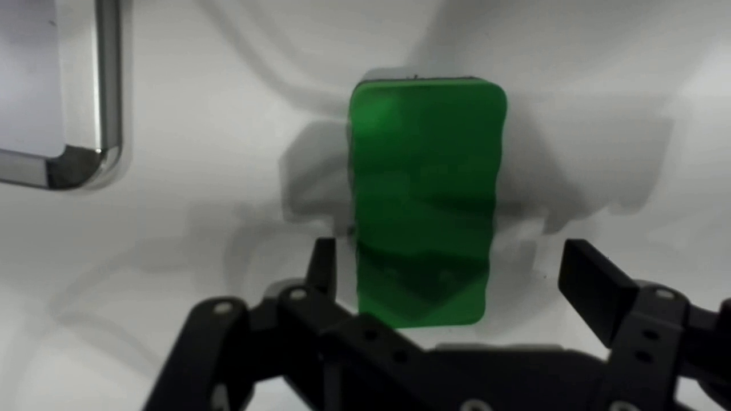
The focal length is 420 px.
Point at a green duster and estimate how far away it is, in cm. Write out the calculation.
Position in the image: (428, 188)
Opposite edges: (352, 202), (495, 202)
Apparent size = 495 - 352 = 143 px
Physical size ≈ 5.5 cm
Distance = focal length * physical size / apparent size = 420 * 5.5 / 143 = 16.2 cm
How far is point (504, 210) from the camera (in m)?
0.18
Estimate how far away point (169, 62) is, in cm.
15.0
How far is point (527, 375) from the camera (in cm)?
8.8
